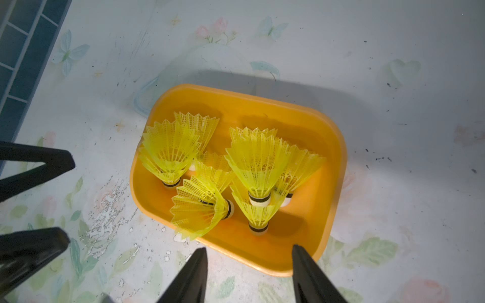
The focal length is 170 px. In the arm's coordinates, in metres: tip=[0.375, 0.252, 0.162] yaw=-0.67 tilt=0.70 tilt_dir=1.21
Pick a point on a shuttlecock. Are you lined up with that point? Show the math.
Shuttlecock: at (169, 150)
Going straight down, the gripper lands at: (267, 223)
Gap right in the image ≈ -0.124 m
Gap up in the image ≈ 0.081 m
Image right, in the arm's axes = (cos(yaw), sin(yaw)) = (cos(-0.67), sin(-0.67)) = (0.784, -0.621)
Image up, in the arm's axes = (-sin(yaw), cos(yaw)) = (0.621, 0.784)
Move = gap right · image right + gap up · image up = -0.124 · (0.784, -0.621) + 0.081 · (0.621, 0.784) = (-0.047, 0.141) m
New position = tip + move = (0.375, 0.252) + (-0.047, 0.141) = (0.328, 0.393) m
Length of the move = √((-0.047)² + 0.141²) = 0.149 m
Lined up (within 0.02 m)? 0.149 ≥ 0.02, so no
